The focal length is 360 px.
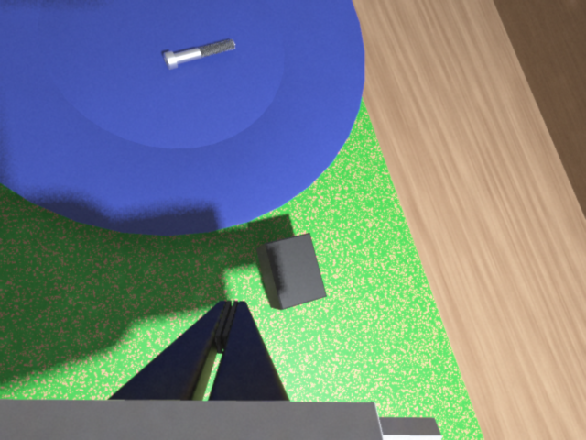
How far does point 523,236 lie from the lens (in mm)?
265

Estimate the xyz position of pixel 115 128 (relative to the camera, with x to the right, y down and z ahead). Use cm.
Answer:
(-9.8, -5.0, 19.9)

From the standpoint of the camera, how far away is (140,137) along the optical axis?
202 millimetres

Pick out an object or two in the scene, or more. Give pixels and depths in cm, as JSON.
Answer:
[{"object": "bolt", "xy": [197, 53], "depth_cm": 21.2}, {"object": "block", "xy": [290, 271], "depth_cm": 18.5}, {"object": "plate", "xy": [180, 124], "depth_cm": 20.9}]

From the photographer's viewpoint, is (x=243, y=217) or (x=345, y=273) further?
(x=345, y=273)

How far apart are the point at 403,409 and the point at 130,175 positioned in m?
0.21

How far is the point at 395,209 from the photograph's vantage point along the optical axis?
24.1 cm

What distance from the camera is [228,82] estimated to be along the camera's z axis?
0.728 feet

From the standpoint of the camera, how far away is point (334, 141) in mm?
220

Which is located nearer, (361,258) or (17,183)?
(17,183)

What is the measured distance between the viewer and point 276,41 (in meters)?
0.24

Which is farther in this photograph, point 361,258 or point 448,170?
point 448,170

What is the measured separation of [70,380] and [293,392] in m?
0.11

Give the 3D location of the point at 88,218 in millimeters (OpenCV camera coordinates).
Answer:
(-100, -1, 176)

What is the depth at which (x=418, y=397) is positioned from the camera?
22.1cm

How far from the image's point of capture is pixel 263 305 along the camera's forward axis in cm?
20.7

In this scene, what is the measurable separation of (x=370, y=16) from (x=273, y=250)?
0.643 ft

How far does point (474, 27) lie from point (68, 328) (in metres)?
0.35
